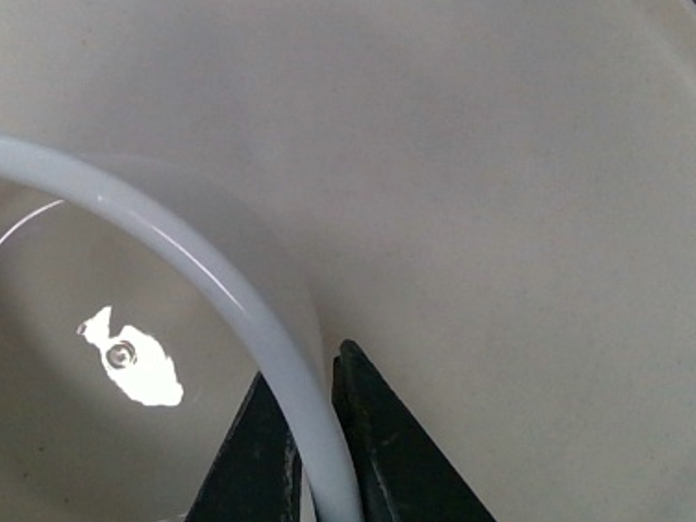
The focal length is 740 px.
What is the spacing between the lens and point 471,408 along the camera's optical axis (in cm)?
19.0

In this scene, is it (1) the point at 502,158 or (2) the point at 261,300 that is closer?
(2) the point at 261,300

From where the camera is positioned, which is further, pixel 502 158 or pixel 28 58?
pixel 502 158

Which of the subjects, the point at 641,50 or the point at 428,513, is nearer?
the point at 428,513

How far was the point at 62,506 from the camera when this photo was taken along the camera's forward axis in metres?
0.161

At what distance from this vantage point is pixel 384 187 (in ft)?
0.612

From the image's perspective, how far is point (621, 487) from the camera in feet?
0.657

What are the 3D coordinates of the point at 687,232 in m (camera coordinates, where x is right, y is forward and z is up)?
(0.089, 0.207, 0.008)

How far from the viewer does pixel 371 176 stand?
18.6cm

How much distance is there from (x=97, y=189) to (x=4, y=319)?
0.108 m

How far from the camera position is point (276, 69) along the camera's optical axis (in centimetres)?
18.0

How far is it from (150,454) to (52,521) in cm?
2.5

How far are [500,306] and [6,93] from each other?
5.20 inches

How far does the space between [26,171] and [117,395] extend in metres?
0.108

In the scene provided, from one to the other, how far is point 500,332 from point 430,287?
21 mm

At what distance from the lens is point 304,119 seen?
182mm

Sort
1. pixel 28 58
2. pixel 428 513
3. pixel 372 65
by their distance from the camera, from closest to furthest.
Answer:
1. pixel 428 513
2. pixel 28 58
3. pixel 372 65

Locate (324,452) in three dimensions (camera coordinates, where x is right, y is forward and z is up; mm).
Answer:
(-3, 76, -19)

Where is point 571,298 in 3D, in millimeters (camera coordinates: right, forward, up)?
(56, 198, -9)

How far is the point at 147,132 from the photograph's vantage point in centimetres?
17.2

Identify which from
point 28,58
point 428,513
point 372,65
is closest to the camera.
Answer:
point 428,513

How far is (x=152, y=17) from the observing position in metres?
0.173

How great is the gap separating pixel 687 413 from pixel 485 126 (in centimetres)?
9.1
